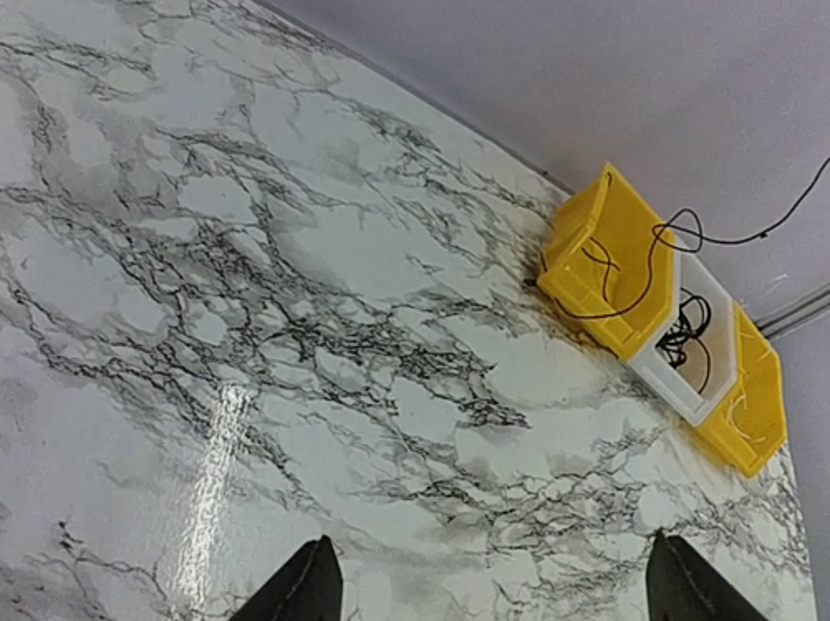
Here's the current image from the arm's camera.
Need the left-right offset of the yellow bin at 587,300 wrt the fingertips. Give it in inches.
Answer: right 3.4 in
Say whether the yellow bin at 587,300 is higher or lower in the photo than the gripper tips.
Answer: higher
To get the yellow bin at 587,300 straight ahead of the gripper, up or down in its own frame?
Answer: down
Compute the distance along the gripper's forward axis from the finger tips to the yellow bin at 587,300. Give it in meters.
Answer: 0.389 m
